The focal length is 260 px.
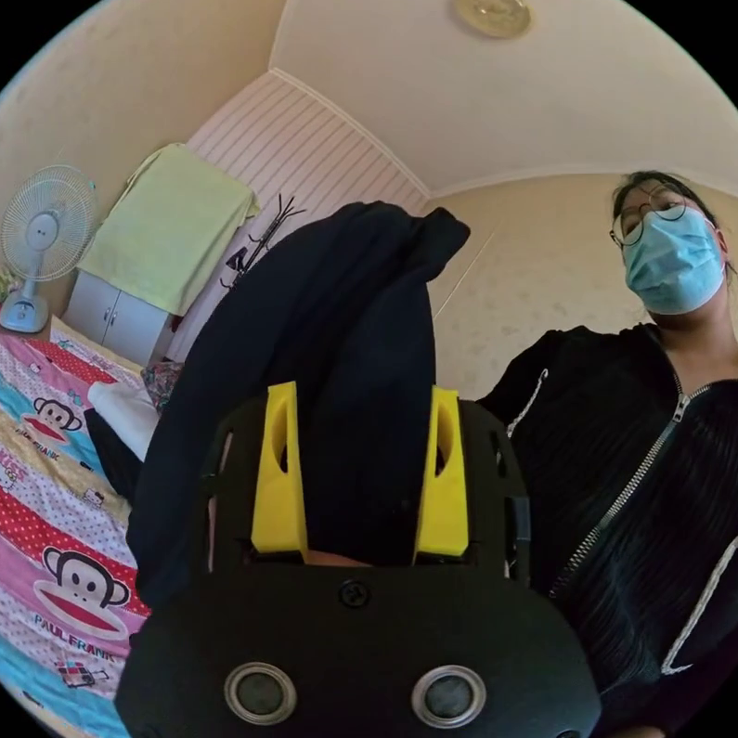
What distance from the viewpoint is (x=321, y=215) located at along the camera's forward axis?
2.173 metres

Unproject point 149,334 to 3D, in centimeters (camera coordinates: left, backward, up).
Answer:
(149.0, -141.0, 26.6)

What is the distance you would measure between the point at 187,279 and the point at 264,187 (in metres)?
1.031

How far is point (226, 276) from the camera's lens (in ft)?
6.191

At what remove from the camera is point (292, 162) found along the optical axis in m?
1.896

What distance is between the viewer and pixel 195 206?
1473 millimetres

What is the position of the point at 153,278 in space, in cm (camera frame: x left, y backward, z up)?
(154.7, -145.3, 68.6)

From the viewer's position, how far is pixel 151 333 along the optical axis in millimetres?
1417

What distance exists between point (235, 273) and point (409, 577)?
90.78 inches

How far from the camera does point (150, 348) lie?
1.422 metres

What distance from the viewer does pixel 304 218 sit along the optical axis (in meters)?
2.108

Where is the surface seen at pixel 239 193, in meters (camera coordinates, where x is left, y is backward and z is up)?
(0.987, -1.643, 1.384)

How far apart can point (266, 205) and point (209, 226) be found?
0.563 metres

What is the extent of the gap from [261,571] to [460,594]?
4.5cm

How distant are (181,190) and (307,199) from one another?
43.08 inches

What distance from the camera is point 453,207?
2228mm

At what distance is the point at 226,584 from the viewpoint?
0.041 m

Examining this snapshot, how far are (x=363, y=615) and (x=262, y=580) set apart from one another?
0.023m
